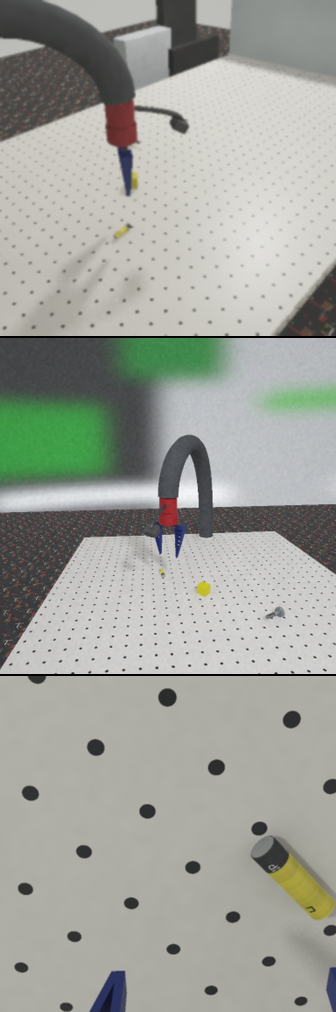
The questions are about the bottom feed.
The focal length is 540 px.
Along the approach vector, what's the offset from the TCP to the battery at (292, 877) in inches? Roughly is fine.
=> 3 in
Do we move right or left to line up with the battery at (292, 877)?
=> right
